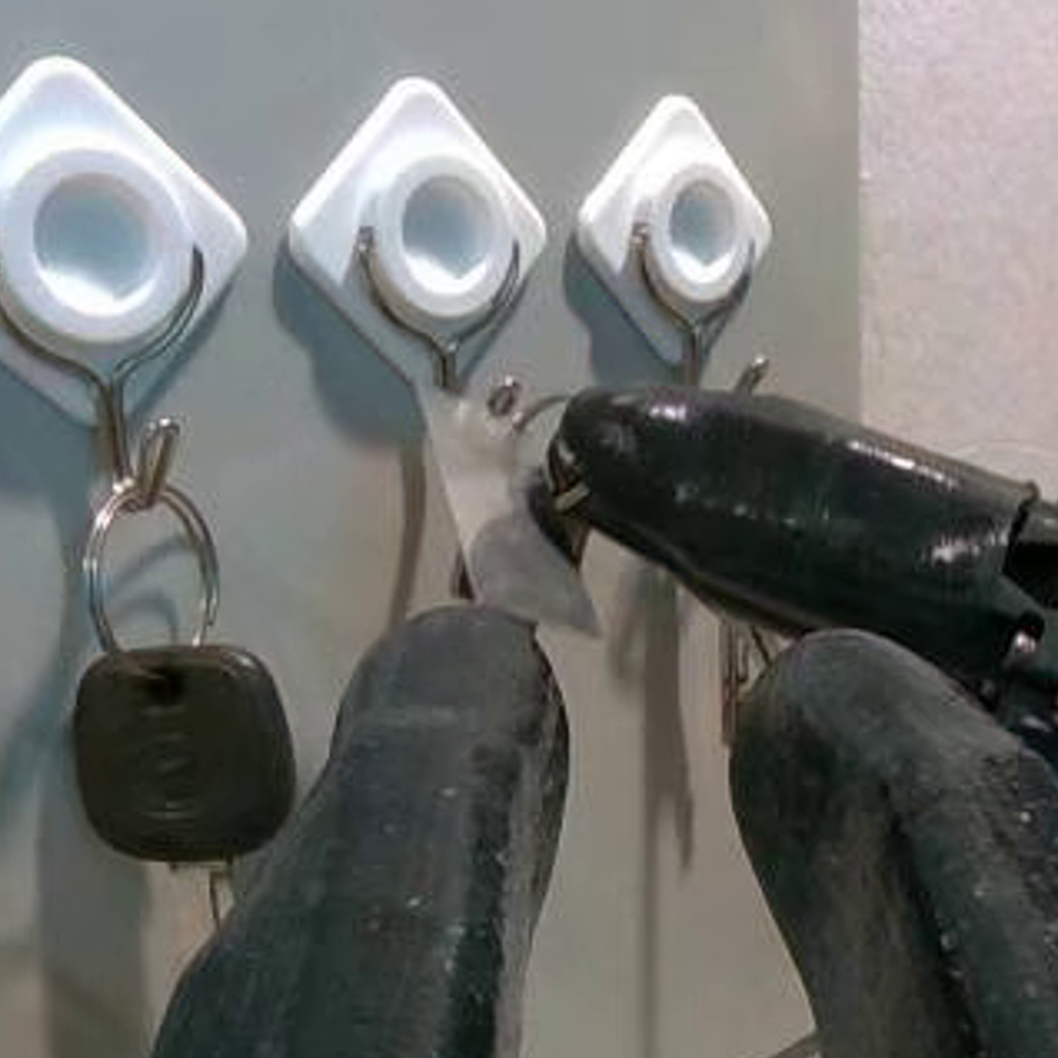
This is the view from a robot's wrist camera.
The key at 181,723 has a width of 31 millimeters.
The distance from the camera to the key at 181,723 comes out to 197 millimeters.
